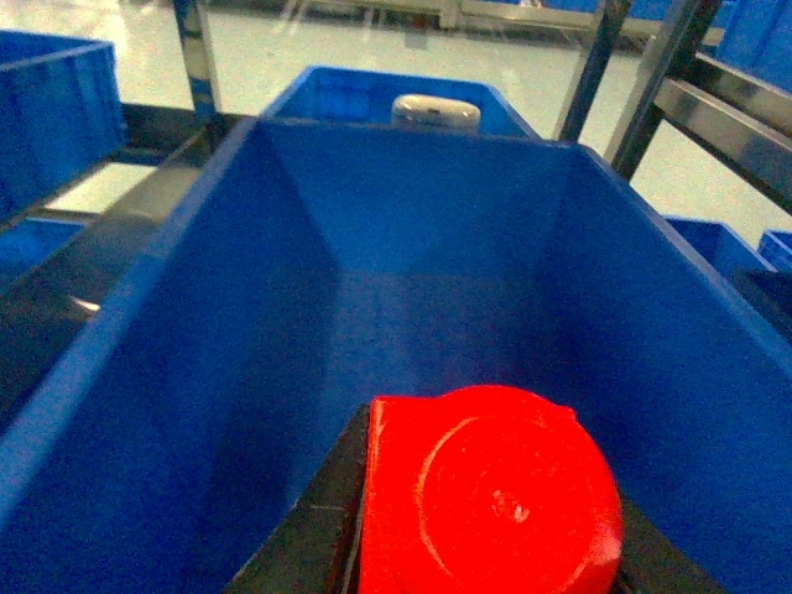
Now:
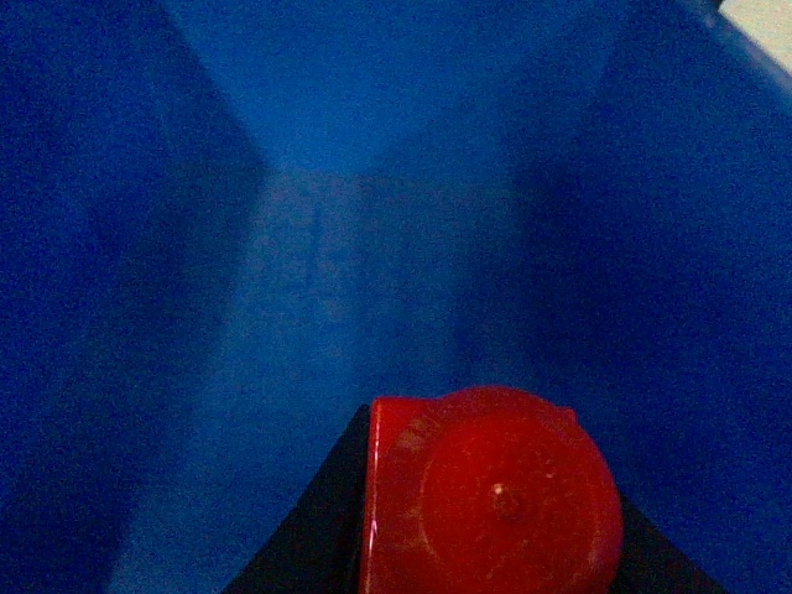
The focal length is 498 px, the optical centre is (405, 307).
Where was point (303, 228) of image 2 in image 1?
[368, 306]
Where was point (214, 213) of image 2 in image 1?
[307, 298]
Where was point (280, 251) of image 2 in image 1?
[355, 321]
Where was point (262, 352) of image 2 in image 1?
[353, 380]
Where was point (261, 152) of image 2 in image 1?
[335, 258]
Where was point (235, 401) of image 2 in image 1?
[341, 409]
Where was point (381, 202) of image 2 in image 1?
[418, 289]
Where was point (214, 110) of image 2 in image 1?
[308, 231]
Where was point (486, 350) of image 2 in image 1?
[500, 379]
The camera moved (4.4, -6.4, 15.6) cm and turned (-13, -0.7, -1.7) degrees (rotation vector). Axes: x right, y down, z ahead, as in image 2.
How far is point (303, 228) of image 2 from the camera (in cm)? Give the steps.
In image 1: (368, 306)
Lens distortion: small
Corrected for the turn = (368, 306) rotated by (13, 0.7, 1.7) degrees = (375, 190)
Disparity in x = 375 - 303 = 72 px
Pixels from centre = 375 - 405 = -30 px
Depth = (focal length * move right - pixels from centre * move ahead) / disparity = (498 * 4.4 - (-30) * 15.6) / 72 = (2191.2 - (-468)) / 72 = 2659.2 / 72 = 36.9 cm
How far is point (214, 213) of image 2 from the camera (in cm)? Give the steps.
In image 1: (307, 298)
Lens distortion: small
Corrected for the turn = (307, 298) rotated by (13, 0.7, 1.7) degrees = (312, 180)
Disparity in x = 312 - 214 = 98 px
Pixels from centre = 312 - 405 = -93 px
Depth = (focal length * move right - pixels from centre * move ahead) / disparity = (498 * 4.4 - (-93) * 15.6) / 98 = (2191.2 - (-1450.8)) / 98 = 3642 / 98 = 37.2 cm
